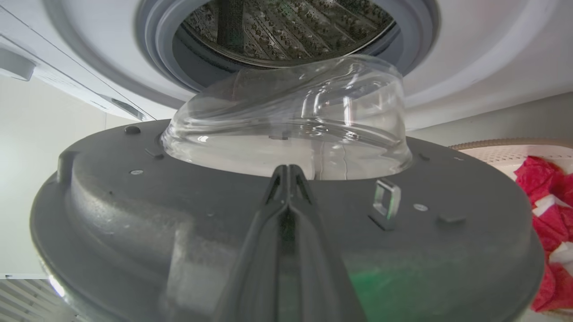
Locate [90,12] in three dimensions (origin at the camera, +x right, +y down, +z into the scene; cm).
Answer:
(-16.7, -12.8, 18.2)

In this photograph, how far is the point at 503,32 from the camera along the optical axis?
201 millimetres

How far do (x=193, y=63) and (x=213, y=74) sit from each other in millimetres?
52

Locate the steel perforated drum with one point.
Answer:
(291, 27)

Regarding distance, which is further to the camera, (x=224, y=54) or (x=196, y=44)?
(x=224, y=54)

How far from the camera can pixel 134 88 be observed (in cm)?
34.9

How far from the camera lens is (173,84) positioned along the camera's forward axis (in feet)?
1.189

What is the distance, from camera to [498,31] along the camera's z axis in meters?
0.205

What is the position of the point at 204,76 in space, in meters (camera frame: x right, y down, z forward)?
(-0.135, -0.141, 0.374)

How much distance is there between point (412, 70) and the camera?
30.1 centimetres

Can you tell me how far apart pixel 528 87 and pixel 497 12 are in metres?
0.225

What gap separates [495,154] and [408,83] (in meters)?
0.246

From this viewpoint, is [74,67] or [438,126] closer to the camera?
[74,67]

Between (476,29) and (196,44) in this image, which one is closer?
(476,29)

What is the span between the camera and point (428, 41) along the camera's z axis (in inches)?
9.49

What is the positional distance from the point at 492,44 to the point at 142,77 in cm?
44.7

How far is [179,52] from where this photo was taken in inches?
11.73

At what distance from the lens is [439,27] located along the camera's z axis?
0.217 m
